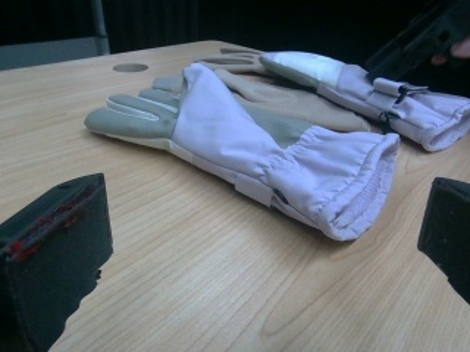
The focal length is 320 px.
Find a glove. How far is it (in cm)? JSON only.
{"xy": [431, 116], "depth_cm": 28.0}
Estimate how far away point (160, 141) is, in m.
0.244
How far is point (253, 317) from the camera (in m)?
0.143
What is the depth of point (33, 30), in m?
0.864
